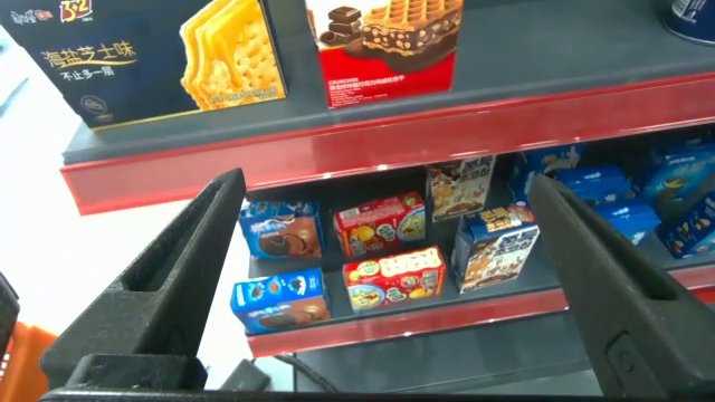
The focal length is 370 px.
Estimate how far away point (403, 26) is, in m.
0.230
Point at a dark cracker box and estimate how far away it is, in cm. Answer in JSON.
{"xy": [168, 56], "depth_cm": 24.2}
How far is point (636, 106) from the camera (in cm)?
27.7
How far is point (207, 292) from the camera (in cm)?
9.8
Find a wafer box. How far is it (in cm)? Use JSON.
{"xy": [384, 45], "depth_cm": 23.7}
